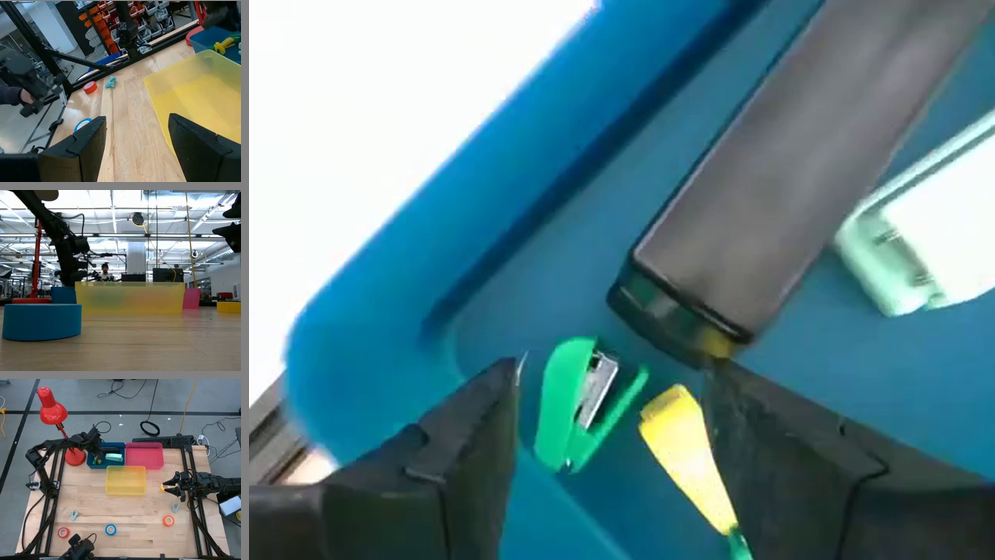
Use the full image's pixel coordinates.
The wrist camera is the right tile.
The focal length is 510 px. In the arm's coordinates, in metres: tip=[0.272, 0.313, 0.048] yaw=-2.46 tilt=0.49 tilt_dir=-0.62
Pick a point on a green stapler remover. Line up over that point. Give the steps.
Green stapler remover: pixel (578, 408)
Where the gripper would land: (611, 368)
Offset right in the image ≈ -0.009 m
Offset up in the image ≈ -0.011 m
Image right, in the arm's axes = (cos(yaw), sin(yaw)) = (cos(-2.46), sin(-2.46)) = (-0.777, -0.630)
Image up, in the arm's axes = (-sin(yaw), cos(yaw)) = (0.630, -0.777)
Move = offset right × image right + offset up × image up = -0.009 × (-0.777, -0.630) + (-0.011) × (0.630, -0.777) = (0.000, 0.014) m
Target = tip + move = (0.272, 0.313) + (0.000, 0.014) = (0.272, 0.327) m
Length of the move = √(0.000² + 0.014²) = 0.014 m
Already lined up (within 0.02 m)? 0.014 < 0.02, so yes
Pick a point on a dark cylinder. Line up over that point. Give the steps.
Dark cylinder: pixel (788, 185)
Where the gripper would land: (611, 368)
Offset right in the image ≈ 0.034 m
Offset up in the image ≈ 0.034 m
Image right, in the arm's axes = (cos(yaw), sin(yaw)) = (cos(-2.46), sin(-2.46)) = (-0.777, -0.630)
Image up, in the arm's axes = (-sin(yaw), cos(yaw)) = (0.630, -0.777)
Move = offset right × image right + offset up × image up = 0.034 × (-0.777, -0.630) + 0.034 × (0.630, -0.777) = (-0.005, -0.048) m
Target = tip + move = (0.272, 0.313) + (-0.005, -0.048) = (0.267, 0.265) m
Length of the move = √((-0.005)² + (-0.048)²) = 0.048 m
Already lined up (within 0.02 m)? 0.048 ≥ 0.02, so no
